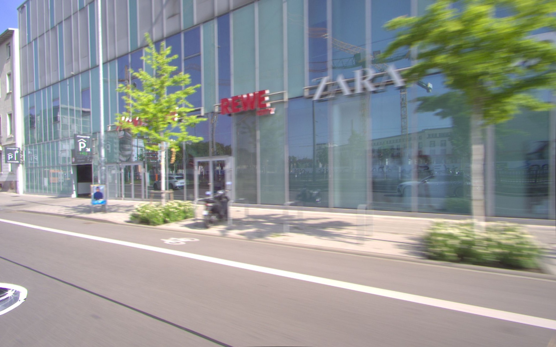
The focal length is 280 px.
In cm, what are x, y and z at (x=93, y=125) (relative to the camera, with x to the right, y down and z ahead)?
(-1363, -376, 2091)

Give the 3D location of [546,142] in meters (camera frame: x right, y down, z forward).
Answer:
(7.49, -0.98, 7.95)

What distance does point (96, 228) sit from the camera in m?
9.57

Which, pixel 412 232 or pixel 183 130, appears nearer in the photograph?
pixel 412 232

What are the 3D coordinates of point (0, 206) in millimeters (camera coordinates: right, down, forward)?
(-17514, 1644, 17906)

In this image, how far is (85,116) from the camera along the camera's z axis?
21.5 meters

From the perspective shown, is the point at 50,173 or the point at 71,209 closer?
the point at 71,209

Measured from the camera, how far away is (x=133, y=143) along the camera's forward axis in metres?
18.3

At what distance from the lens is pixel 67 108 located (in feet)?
75.7

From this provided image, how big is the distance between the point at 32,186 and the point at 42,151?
13.0 ft

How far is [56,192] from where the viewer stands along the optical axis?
2439 centimetres

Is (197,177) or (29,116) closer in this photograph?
(197,177)

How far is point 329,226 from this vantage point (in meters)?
8.64

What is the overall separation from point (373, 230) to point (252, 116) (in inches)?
307

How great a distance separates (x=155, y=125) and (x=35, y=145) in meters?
24.0

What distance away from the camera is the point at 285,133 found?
12178 millimetres

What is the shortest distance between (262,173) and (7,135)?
107 ft

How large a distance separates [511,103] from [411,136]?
3.76 m

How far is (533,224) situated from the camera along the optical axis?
7992 millimetres

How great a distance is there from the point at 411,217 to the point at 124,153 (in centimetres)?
1809

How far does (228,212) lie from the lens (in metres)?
10.1

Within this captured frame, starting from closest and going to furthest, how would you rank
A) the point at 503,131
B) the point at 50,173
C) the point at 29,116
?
the point at 503,131 → the point at 50,173 → the point at 29,116

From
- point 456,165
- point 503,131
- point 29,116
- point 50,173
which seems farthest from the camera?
point 29,116
